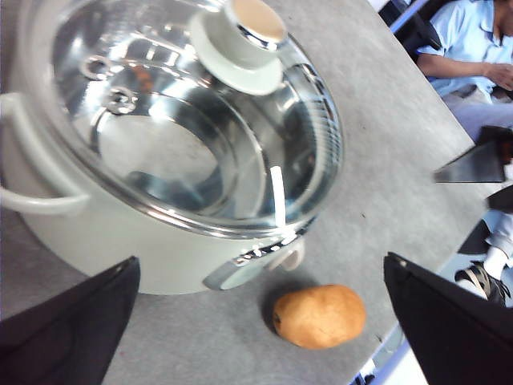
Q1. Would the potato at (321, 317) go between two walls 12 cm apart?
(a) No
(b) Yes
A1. (b) Yes

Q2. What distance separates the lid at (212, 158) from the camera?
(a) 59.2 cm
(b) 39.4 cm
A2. (b) 39.4 cm

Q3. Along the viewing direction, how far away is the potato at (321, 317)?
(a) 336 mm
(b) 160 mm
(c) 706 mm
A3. (a) 336 mm

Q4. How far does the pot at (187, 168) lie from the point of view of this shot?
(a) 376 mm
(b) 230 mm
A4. (a) 376 mm

